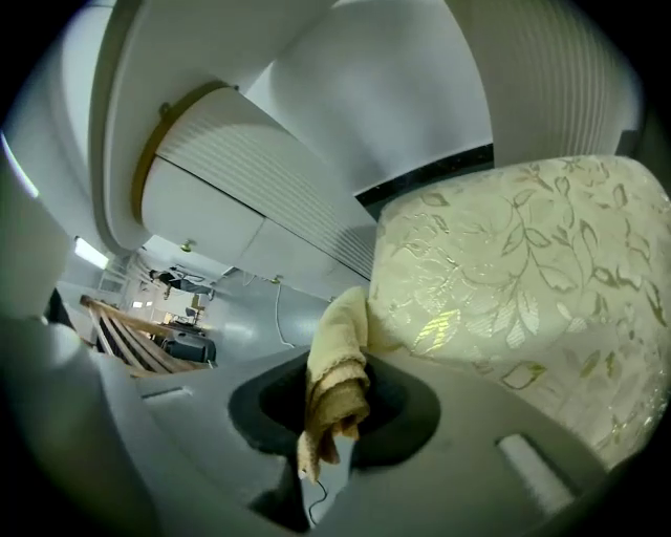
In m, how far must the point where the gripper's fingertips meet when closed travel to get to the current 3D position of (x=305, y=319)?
0.75

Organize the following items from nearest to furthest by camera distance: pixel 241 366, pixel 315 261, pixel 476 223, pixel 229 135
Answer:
pixel 241 366
pixel 476 223
pixel 229 135
pixel 315 261

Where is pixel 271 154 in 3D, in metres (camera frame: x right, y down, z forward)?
(-0.121, -0.209, 0.243)

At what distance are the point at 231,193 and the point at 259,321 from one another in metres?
1.12

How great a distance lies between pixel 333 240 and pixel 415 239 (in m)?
0.28

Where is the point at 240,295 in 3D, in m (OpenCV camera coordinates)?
(-1.046, 0.296, 1.564)

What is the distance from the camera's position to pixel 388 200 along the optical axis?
2.322 feet

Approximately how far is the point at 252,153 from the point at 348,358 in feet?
1.05

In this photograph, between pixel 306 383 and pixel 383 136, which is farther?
pixel 383 136

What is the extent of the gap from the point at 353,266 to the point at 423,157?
20.71 inches

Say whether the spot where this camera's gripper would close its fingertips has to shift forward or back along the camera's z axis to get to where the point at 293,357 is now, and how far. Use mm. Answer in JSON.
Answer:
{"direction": "back", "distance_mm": 24}

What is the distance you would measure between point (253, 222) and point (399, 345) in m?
0.29

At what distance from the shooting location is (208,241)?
0.26 metres

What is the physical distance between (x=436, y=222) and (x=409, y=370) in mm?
107

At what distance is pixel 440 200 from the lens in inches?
4.48

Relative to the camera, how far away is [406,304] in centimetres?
10.7

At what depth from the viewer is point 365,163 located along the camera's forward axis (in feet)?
1.91

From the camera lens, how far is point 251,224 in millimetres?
265

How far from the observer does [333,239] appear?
383 millimetres

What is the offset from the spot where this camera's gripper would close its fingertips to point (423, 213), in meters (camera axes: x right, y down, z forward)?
(0.081, -0.100, 0.016)

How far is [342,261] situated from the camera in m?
0.42

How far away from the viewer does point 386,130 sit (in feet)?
1.46

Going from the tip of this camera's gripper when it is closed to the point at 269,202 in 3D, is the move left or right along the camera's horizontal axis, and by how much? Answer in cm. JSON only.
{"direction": "left", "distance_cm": 11.4}

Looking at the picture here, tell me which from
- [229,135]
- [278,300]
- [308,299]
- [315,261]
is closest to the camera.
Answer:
[229,135]

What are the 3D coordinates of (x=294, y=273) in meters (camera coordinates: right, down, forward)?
(-0.107, 0.013, 0.392)

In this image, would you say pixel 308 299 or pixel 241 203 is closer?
pixel 241 203
